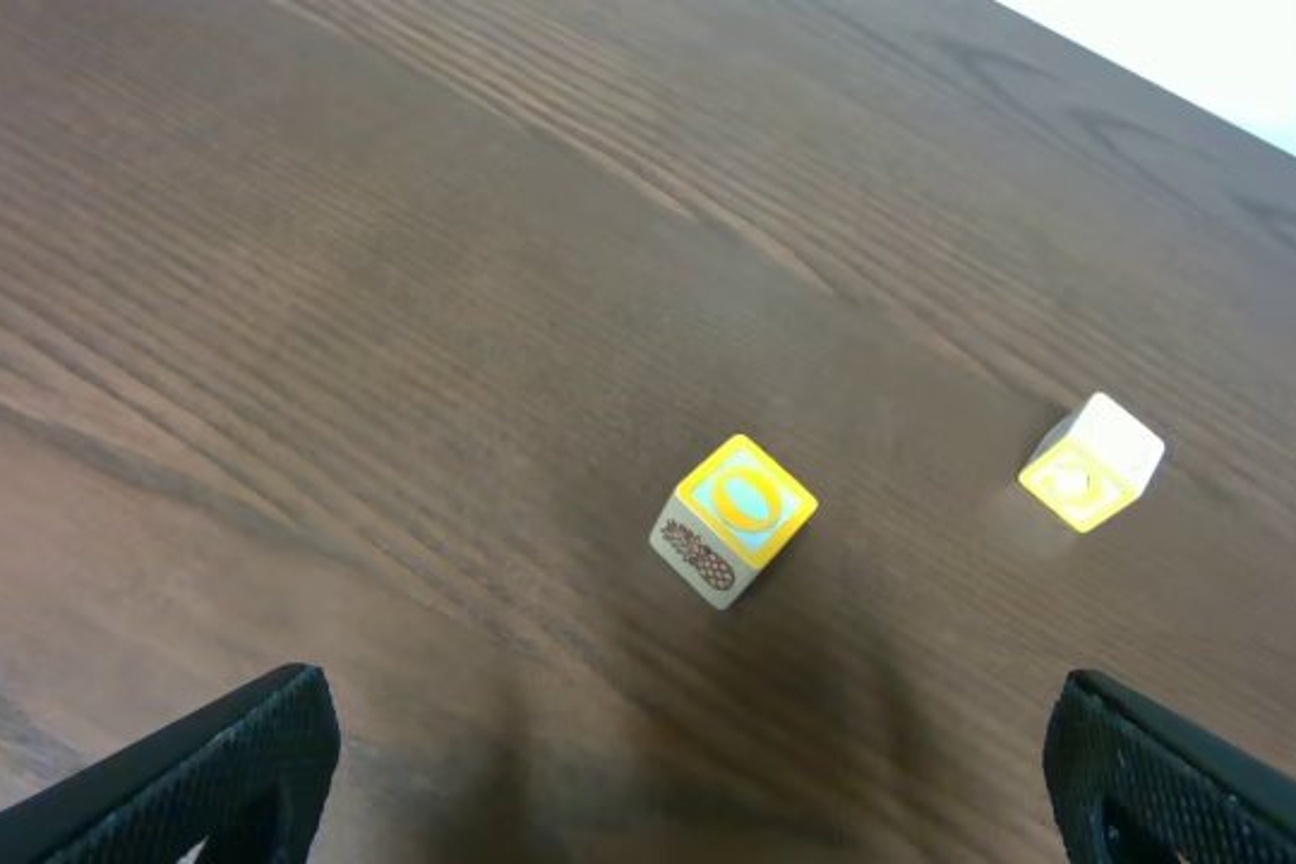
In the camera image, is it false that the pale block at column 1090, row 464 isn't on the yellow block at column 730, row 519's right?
Yes
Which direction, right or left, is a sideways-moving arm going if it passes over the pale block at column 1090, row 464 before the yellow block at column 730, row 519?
Left
